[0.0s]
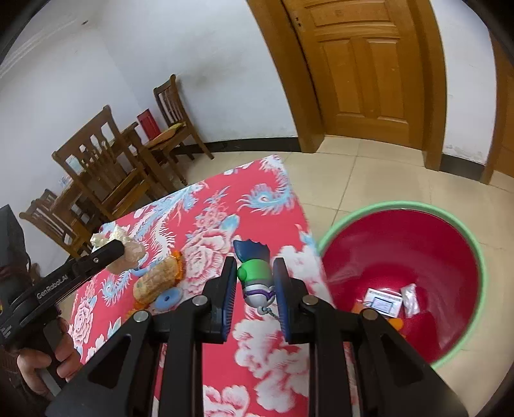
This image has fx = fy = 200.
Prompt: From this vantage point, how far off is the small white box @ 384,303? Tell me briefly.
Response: 32.7 cm.

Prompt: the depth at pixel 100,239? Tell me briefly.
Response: It's 16.8 cm away.

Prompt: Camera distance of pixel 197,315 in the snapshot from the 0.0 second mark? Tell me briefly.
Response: Somewhere near 6.9 cm.

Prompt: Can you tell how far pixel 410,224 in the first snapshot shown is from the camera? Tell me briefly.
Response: Depth: 23.6 cm.

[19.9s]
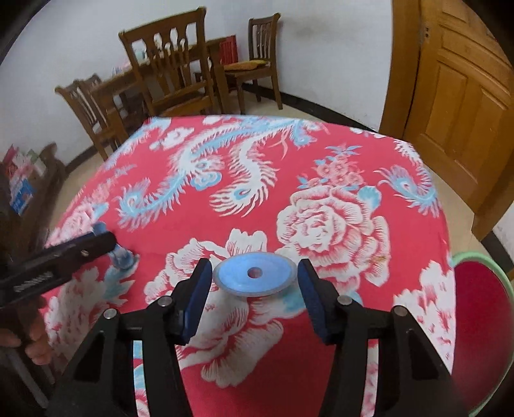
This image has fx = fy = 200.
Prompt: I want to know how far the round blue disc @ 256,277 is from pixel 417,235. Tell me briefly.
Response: Somewhere around 16.7 cm.

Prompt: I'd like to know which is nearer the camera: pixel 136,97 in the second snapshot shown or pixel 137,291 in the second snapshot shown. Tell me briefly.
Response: Looks like pixel 137,291 in the second snapshot shown.

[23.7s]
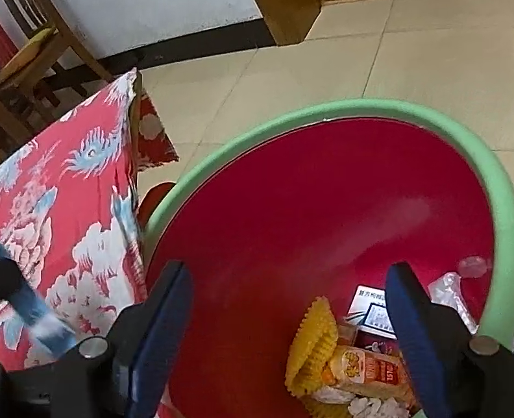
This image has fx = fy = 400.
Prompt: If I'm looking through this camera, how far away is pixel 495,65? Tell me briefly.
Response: Depth: 88.3 cm.

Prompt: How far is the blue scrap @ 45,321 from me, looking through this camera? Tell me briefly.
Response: Its depth is about 16.7 cm.

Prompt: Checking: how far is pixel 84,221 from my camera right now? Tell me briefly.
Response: It's 29.4 cm away.

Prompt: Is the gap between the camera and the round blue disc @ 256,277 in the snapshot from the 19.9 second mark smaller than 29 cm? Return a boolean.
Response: True

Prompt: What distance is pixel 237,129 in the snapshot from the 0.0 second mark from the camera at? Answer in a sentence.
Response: The camera is 157.2 cm from pixel 237,129 in the snapshot from the 0.0 second mark.

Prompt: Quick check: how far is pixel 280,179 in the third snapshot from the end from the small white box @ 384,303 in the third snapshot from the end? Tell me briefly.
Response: The distance is about 34.6 cm.

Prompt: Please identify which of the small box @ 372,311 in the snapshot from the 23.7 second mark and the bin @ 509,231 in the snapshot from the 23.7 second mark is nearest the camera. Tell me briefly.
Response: The bin.

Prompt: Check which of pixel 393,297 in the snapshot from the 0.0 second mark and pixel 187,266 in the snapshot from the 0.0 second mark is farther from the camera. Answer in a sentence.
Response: Pixel 393,297 in the snapshot from the 0.0 second mark, it's more distant.

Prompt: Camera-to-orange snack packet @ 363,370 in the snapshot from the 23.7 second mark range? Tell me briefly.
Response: It's about 32.8 cm away.

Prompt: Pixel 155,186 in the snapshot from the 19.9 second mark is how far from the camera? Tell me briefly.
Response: 23.9 cm or so.

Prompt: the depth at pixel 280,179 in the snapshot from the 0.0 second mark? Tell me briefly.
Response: I'd estimate 33.2 cm.

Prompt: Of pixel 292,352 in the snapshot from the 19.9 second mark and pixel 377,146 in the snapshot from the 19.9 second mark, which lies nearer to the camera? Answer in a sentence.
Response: Pixel 292,352 in the snapshot from the 19.9 second mark is closer to the camera.

